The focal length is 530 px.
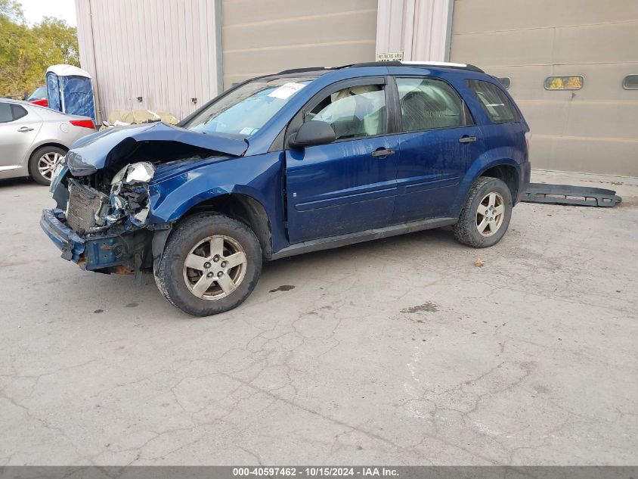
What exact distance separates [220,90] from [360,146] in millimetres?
10237

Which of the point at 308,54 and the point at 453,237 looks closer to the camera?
the point at 453,237

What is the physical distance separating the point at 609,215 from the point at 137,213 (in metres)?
5.97

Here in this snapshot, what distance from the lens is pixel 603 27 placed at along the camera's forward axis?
28.4 ft

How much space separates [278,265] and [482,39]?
23.0ft

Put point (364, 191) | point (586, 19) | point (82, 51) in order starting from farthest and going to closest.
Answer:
point (82, 51), point (586, 19), point (364, 191)

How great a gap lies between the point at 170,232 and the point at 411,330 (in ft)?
5.92

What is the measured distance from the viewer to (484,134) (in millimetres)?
5159

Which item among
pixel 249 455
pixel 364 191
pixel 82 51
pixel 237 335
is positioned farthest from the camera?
pixel 82 51

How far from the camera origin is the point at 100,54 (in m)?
16.7

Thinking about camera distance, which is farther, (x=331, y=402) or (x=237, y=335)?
(x=237, y=335)

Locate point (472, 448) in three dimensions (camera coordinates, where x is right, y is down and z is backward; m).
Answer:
(0.72, 0.98, -2.48)

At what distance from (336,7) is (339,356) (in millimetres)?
9967

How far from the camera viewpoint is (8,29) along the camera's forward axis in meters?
30.0

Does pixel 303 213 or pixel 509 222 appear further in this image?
pixel 509 222

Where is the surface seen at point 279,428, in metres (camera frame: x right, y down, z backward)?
(-0.20, 0.94, -2.63)

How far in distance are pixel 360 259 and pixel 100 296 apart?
7.72 ft

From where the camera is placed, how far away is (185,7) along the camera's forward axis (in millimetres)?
13995

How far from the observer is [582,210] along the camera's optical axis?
712 centimetres

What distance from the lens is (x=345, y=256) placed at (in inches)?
206

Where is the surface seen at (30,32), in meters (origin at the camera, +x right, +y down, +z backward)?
(-17.21, -12.36, -31.54)

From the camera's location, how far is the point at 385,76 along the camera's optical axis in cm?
462

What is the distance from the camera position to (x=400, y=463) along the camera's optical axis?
239 centimetres
